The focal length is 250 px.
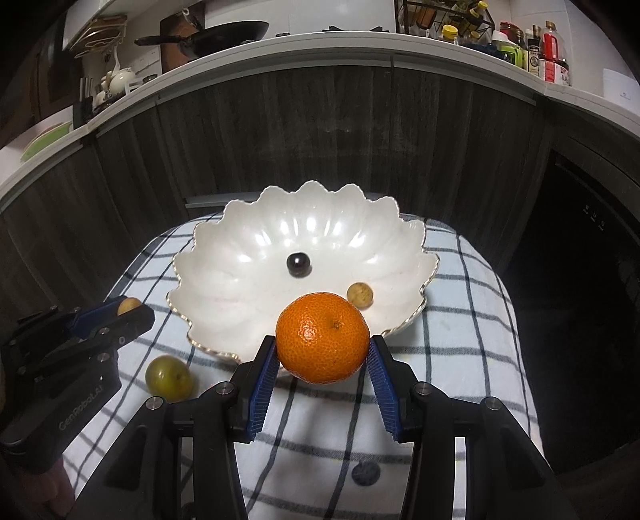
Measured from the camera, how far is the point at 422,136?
443 millimetres

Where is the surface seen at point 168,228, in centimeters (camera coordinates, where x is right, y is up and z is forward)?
(-54.7, 16.6, 73.7)

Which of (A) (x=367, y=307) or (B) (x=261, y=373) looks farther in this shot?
(A) (x=367, y=307)

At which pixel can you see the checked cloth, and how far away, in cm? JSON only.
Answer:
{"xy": [459, 320], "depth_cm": 24.2}

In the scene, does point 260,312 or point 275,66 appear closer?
point 260,312

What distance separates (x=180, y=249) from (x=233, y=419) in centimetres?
38.2

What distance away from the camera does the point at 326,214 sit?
34.9cm

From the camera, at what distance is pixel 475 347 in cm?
21.3

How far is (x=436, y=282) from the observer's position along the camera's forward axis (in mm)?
285

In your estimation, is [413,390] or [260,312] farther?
[260,312]

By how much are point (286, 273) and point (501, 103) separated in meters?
0.575

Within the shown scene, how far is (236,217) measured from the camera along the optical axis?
328 mm

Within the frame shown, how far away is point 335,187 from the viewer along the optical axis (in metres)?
0.573

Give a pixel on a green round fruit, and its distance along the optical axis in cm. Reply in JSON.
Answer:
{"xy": [168, 377], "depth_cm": 17.4}

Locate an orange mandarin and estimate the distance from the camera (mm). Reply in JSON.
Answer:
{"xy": [322, 337], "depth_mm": 104}

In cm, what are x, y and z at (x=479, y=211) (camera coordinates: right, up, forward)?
(40.8, 16.8, 53.5)

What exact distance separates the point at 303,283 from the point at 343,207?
12.8cm

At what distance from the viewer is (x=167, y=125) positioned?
0.472 meters

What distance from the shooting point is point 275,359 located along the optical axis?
10.9 centimetres

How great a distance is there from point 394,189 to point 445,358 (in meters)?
0.447

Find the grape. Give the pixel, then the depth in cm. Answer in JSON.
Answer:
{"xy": [298, 263], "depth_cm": 29.1}
